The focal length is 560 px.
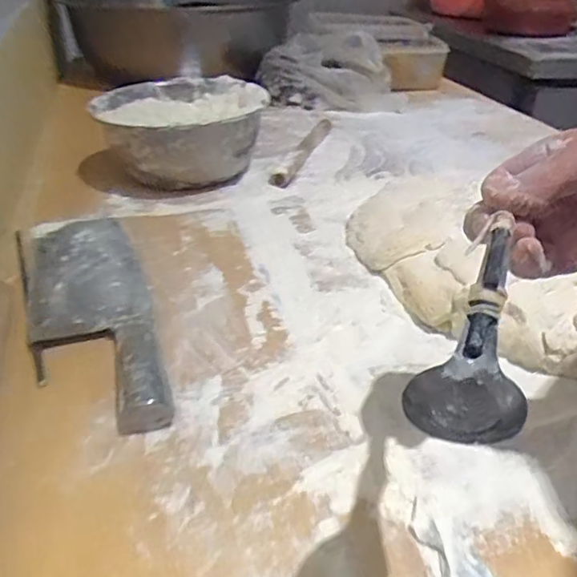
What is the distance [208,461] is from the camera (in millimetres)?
336

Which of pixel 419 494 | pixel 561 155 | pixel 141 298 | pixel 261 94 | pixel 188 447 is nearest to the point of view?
pixel 561 155

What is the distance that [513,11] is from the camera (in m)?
1.305

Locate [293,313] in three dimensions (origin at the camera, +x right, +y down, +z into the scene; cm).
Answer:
(0.4, 2.1, 47.0)

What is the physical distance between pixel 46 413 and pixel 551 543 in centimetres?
30.5

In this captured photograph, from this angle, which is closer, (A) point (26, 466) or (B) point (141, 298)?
(A) point (26, 466)

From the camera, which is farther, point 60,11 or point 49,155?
point 60,11

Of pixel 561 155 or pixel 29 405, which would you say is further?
pixel 29 405

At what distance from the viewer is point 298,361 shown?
1.371 ft

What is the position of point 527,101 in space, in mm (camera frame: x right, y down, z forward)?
(502, -393, 1182)

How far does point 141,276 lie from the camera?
1.627ft

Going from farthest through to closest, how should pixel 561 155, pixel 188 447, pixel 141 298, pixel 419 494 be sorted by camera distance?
1. pixel 141 298
2. pixel 188 447
3. pixel 419 494
4. pixel 561 155

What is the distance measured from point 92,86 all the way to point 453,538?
3.343 feet

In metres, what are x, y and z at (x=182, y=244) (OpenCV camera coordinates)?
(-0.105, -0.043, 0.558)

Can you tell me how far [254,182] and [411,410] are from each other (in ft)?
1.744

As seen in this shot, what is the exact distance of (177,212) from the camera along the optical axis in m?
0.616

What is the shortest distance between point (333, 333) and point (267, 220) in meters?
0.205

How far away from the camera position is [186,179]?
0.652 meters

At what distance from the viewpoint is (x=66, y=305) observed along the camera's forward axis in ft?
1.474

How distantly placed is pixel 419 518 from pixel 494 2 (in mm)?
1338

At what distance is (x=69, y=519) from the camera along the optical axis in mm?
299

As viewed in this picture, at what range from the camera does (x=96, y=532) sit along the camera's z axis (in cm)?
29.4

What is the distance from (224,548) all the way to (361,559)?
0.070 meters
